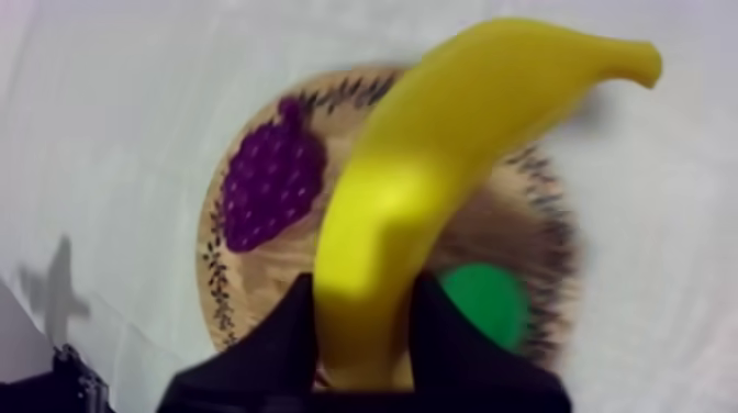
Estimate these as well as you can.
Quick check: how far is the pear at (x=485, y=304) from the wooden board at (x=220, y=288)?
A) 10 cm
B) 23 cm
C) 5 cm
B
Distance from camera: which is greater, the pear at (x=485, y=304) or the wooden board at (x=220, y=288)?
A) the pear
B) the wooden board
B
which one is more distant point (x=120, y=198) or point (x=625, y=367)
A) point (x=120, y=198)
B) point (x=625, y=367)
A
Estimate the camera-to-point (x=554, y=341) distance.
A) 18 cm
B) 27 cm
B
